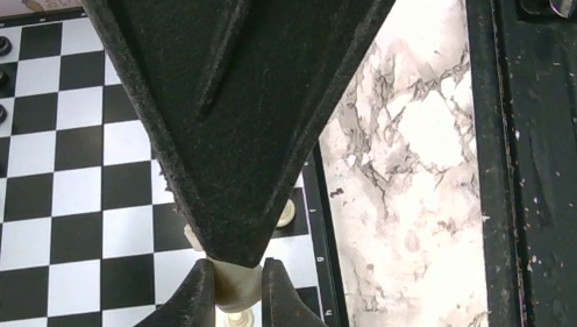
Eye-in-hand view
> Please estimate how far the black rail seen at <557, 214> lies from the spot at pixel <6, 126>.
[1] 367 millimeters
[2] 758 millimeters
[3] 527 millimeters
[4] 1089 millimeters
[1] 367 millimeters
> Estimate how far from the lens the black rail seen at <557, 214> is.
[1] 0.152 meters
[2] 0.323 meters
[2] 0.323 meters
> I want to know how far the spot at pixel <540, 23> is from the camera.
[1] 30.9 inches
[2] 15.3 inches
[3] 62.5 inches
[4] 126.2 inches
[2] 15.3 inches
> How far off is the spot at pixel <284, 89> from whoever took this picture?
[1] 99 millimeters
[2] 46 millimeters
[1] 99 millimeters
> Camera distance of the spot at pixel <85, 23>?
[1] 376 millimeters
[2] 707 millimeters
[1] 376 millimeters
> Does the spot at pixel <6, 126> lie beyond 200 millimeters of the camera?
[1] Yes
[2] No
[1] Yes
